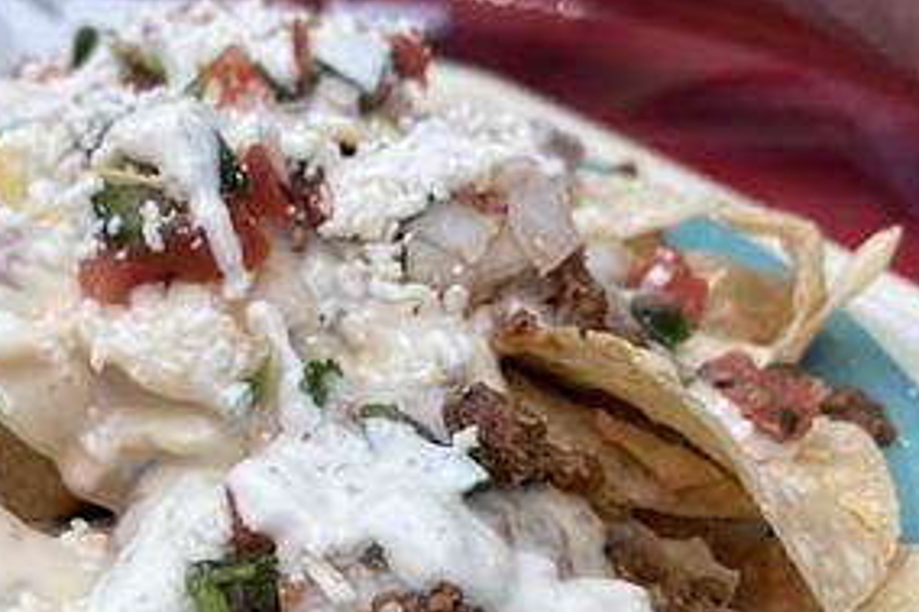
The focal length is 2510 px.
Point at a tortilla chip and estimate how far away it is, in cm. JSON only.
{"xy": [784, 487], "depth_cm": 40.1}
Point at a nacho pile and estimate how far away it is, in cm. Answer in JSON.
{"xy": [305, 497], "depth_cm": 38.4}
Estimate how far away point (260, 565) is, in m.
0.380
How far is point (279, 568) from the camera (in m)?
0.379
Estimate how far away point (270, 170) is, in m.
0.420
